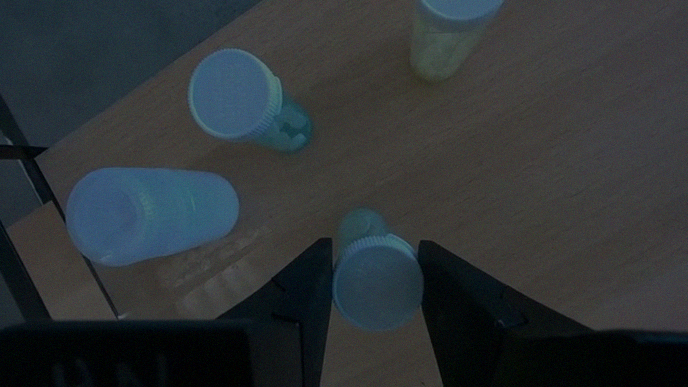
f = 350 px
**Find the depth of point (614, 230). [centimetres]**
I'd say 14.5 centimetres.

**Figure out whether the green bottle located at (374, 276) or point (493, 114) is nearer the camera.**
The green bottle located at (374, 276) is nearer the lens.

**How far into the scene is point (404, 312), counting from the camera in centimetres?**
Its depth is about 9.8 centimetres.

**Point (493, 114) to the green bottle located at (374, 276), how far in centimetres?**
Around 9.5 centimetres.

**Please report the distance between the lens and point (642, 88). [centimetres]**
About 14.2 centimetres from the camera.

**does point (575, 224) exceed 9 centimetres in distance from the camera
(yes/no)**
yes

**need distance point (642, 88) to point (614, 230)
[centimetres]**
roughly 5.9 centimetres

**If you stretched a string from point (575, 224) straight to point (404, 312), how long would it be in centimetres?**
It's about 9.7 centimetres.

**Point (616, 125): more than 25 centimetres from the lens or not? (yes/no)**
no

